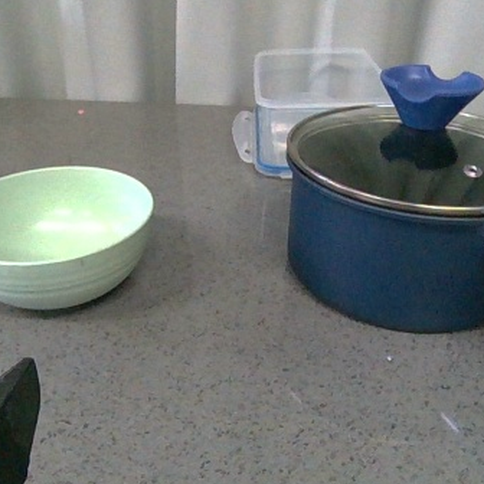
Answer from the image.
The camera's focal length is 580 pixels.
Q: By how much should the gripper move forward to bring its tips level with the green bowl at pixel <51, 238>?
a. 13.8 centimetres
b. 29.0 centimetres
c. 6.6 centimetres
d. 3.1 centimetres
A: b
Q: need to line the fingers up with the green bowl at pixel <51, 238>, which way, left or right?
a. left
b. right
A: a
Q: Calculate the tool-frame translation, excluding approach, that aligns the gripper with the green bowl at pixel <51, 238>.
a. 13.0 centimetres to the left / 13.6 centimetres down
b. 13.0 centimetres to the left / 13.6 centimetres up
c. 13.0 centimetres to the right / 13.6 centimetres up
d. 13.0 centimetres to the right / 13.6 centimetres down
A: a
